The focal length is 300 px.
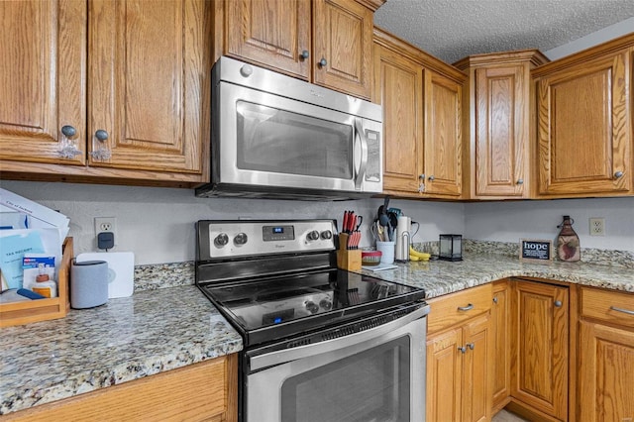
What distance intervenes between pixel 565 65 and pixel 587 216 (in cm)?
98

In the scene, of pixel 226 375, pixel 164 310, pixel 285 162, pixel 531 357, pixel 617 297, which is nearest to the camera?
pixel 226 375

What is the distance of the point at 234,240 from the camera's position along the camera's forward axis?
1.41m

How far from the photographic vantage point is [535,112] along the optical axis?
2.02m

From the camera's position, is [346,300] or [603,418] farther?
[603,418]

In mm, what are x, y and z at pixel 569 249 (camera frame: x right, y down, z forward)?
(1679, 254, 2020)

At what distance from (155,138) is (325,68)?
2.53 feet

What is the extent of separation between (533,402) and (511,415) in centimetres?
20

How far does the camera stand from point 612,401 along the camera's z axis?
144 cm

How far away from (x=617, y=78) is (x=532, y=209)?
3.04ft

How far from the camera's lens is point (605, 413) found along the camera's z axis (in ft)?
4.78

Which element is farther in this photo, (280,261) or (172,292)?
(280,261)

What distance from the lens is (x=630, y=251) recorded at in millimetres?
1838

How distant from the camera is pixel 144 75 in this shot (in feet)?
3.30

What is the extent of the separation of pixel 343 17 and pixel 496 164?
1.37 metres

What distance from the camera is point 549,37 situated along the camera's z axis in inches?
79.7

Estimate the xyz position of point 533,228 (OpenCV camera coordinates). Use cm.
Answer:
(160, 13, 224)

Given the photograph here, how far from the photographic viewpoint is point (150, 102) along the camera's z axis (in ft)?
3.34

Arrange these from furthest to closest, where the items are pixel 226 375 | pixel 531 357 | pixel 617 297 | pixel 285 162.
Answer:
pixel 531 357
pixel 617 297
pixel 285 162
pixel 226 375

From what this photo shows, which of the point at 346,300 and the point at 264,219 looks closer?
the point at 346,300

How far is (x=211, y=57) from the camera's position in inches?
44.5

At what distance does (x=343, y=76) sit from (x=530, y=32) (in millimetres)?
1471

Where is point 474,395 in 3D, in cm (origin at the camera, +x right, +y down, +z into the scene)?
(79, 93, 152)
